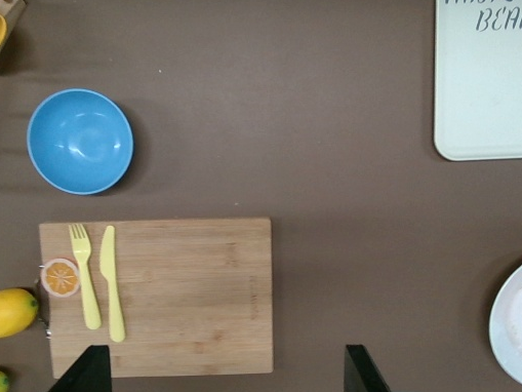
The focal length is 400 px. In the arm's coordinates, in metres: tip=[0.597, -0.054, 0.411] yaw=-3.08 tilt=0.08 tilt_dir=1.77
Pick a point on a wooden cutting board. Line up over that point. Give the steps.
Wooden cutting board: pixel (194, 276)
Going straight down, the gripper lands at: (243, 199)
Offset right in the image ≈ -0.074 m
Offset up in the image ≈ -0.108 m
Image right, in the arm's axes = (cos(yaw), sin(yaw)) = (cos(-3.08), sin(-3.08)) = (-0.998, -0.062)
Image up, in the arm's axes = (-sin(yaw), cos(yaw)) = (0.062, -0.998)
Move = offset right × image right + offset up × image up = -0.074 × (-0.998, -0.062) + (-0.108) × (0.062, -0.998) = (0.067, 0.112) m
Goal = tip + move = (0.597, -0.054) + (0.067, 0.112) = (0.664, 0.058) m
Length of the move = √(0.067² + 0.112²) = 0.131 m
Lined up to begin with (within 0.02 m)? 0.131 ≥ 0.02, so no
